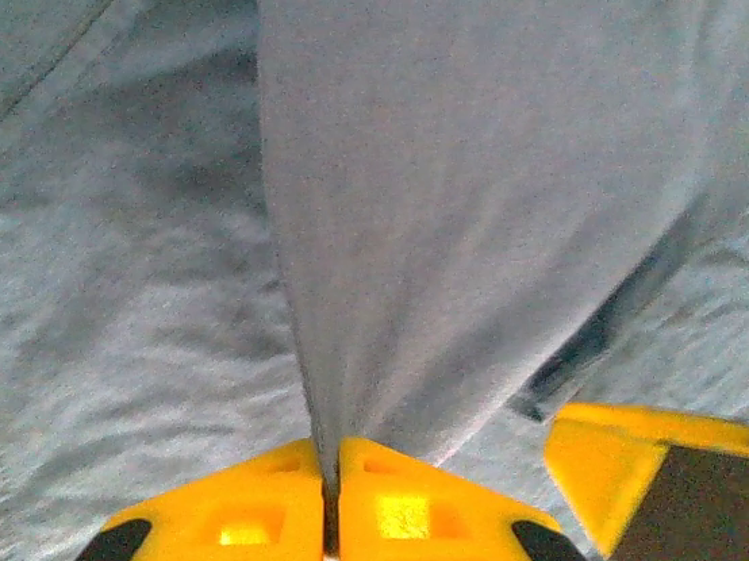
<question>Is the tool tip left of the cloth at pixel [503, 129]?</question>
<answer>Yes.</answer>
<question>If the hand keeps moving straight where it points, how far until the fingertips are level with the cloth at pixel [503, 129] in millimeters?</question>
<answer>93</answer>
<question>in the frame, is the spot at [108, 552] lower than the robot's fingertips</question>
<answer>Yes.</answer>
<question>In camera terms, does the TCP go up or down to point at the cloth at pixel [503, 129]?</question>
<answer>up</answer>
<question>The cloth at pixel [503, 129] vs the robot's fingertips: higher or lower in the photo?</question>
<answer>Higher.</answer>
